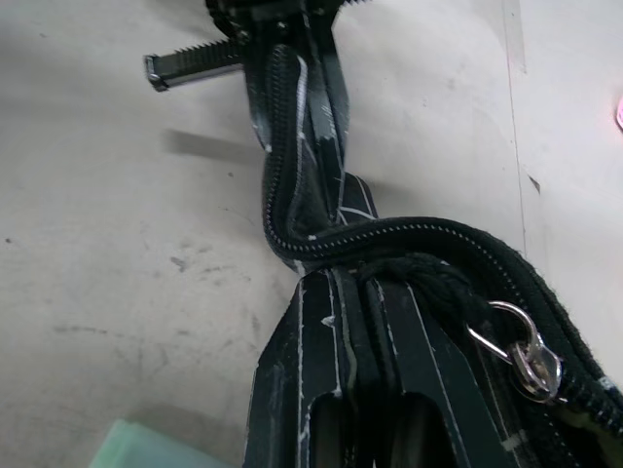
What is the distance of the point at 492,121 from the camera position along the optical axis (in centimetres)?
28.1

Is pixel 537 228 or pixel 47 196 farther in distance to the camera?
pixel 537 228

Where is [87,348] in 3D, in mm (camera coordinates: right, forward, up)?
(-83, 145, -43)

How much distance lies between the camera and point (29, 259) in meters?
0.147

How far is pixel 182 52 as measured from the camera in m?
0.157

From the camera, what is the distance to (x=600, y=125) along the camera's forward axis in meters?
0.336

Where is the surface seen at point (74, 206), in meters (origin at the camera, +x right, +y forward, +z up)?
(-0.097, 0.159, 0.013)

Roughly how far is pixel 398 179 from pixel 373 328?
170mm

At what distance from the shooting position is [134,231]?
0.166m

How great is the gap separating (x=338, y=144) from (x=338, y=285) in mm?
71

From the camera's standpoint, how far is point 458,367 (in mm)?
60

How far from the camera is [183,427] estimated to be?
0.150 metres

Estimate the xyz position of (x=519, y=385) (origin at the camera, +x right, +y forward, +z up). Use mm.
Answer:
(38, 67, -26)

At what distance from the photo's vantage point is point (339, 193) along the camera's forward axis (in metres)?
0.131

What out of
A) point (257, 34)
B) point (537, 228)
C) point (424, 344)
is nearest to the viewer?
point (424, 344)

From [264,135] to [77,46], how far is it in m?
0.126

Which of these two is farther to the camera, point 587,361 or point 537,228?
point 537,228

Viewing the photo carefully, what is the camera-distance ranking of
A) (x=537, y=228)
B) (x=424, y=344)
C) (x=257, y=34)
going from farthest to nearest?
(x=537, y=228), (x=257, y=34), (x=424, y=344)

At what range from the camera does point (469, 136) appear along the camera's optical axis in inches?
10.43

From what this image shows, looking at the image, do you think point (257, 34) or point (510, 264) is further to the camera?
point (257, 34)

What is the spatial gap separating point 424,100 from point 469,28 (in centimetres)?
11.2

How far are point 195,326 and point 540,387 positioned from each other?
13.3 centimetres

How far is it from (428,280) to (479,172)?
0.210 meters
